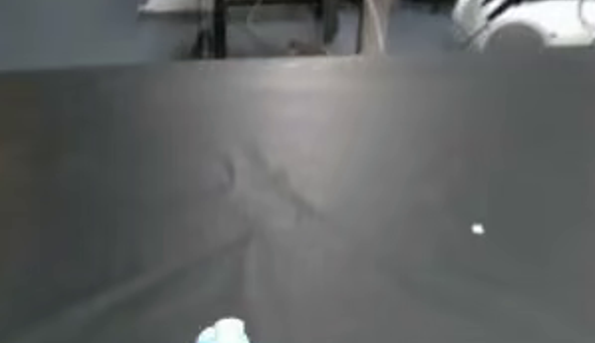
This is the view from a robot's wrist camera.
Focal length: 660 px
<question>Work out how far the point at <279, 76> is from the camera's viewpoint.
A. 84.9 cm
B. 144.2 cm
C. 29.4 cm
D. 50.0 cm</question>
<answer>D</answer>
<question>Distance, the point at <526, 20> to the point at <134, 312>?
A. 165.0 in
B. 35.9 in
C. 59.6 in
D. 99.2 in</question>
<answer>D</answer>
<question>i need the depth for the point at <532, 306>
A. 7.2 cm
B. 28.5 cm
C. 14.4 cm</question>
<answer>B</answer>
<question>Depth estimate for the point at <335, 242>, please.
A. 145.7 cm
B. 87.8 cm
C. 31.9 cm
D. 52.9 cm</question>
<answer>C</answer>
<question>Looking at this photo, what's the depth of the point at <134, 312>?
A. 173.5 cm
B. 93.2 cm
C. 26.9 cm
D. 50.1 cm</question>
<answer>C</answer>
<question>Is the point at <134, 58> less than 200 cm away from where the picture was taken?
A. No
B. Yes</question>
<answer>A</answer>
